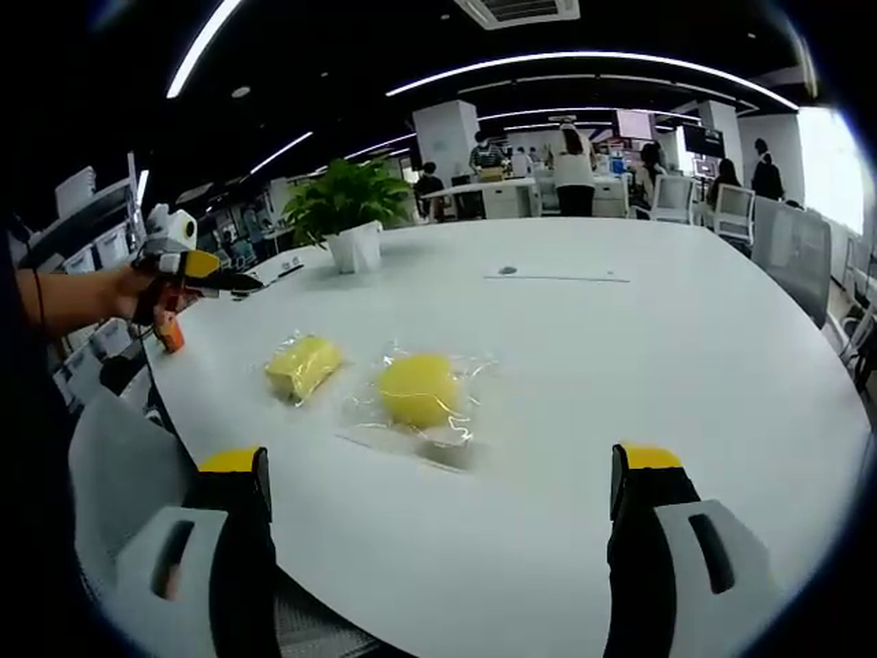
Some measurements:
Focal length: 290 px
**Which has the larger distance to the camera, the green plant or the pale yellow silicone block at (418, 387)?
a: the pale yellow silicone block b: the green plant**
b

**How wide should I open the fingers to get around the pale yellow silicone block at (418, 387)?
a: 125 millimetres b: 76 millimetres**
b

